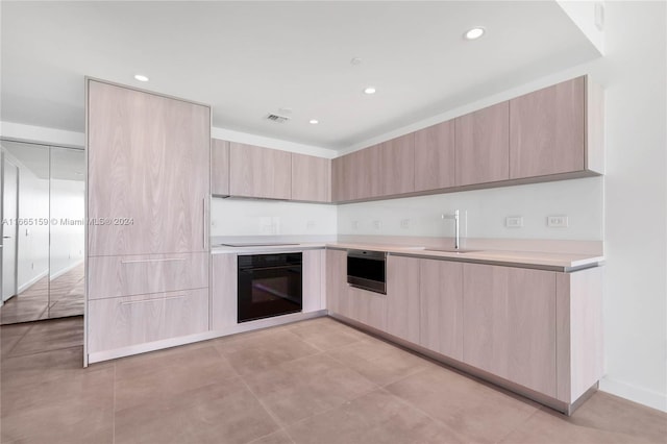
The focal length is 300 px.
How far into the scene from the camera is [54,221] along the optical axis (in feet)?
12.3

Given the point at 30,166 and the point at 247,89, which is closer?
the point at 247,89

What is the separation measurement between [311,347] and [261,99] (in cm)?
238

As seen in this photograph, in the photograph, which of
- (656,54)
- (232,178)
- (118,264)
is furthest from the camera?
(232,178)

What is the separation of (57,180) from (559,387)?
5.36 metres

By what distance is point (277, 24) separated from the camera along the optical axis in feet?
5.83

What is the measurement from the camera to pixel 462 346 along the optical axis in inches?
88.4

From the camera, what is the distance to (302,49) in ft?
6.65

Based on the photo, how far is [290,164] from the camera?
3867mm

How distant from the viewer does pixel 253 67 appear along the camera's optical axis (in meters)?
2.27

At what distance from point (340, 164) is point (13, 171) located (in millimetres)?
4027

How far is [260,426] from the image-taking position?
1.69 meters

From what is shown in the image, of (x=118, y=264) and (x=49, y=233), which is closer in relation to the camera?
(x=118, y=264)

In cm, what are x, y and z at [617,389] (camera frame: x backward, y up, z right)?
(-200, -112, 190)

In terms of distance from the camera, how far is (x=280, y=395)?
2.00m

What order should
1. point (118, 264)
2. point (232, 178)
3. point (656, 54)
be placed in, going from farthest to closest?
point (232, 178) → point (118, 264) → point (656, 54)

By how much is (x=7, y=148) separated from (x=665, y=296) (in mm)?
6213

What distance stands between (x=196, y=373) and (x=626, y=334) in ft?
10.0

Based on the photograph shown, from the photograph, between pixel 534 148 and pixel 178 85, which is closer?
pixel 534 148

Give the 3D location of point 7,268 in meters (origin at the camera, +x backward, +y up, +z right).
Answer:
(-3.77, -0.58, -4.09)

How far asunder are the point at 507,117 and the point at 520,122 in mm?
112

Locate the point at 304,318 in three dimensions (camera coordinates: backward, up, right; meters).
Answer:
(-3.68, -1.18, -0.35)

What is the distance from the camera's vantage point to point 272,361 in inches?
99.4
